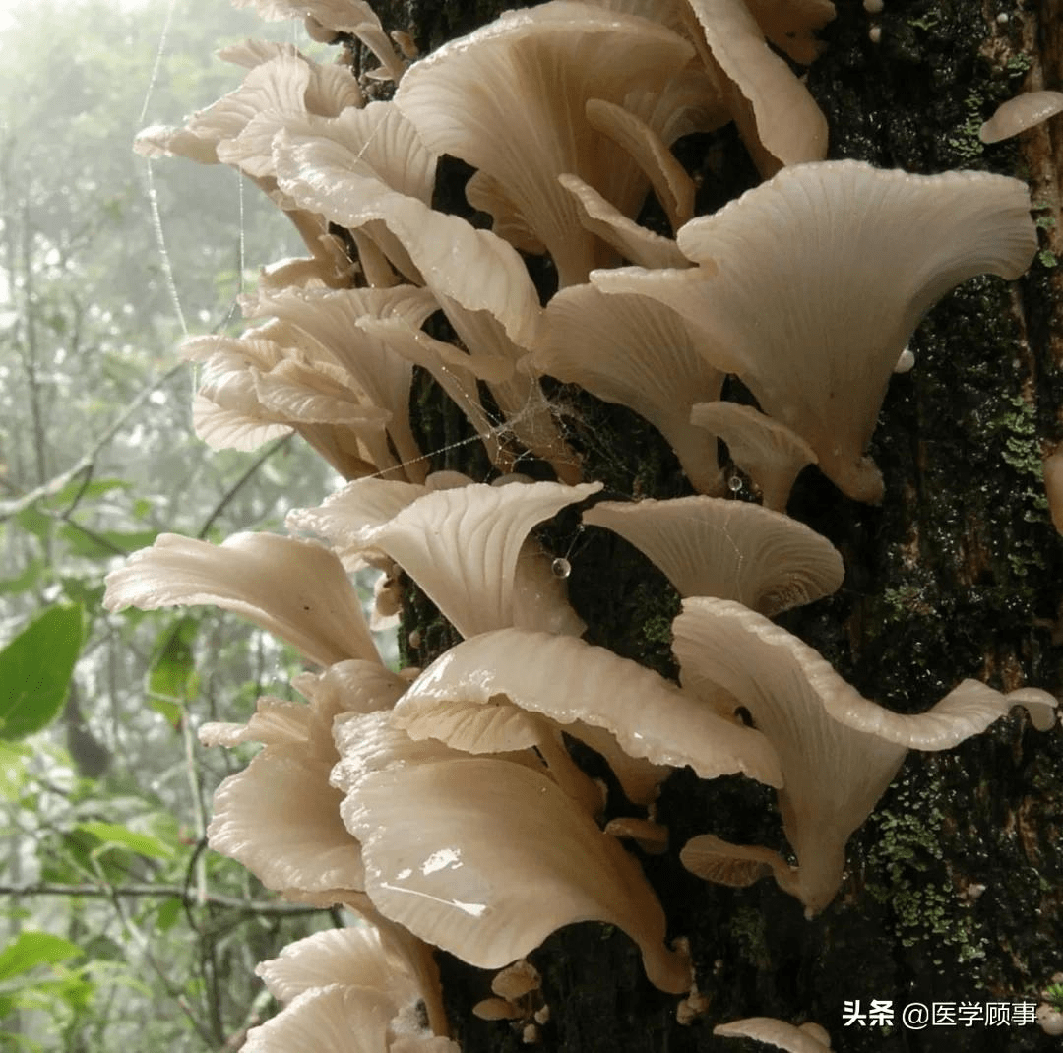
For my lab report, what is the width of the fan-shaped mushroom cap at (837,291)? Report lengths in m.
Edge to edge, the fan-shaped mushroom cap at (837,291) spans 0.071 m.
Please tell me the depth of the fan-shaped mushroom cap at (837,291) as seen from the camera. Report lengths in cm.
The distance between the lens and the fan-shaped mushroom cap at (837,291) is 31.8 cm.
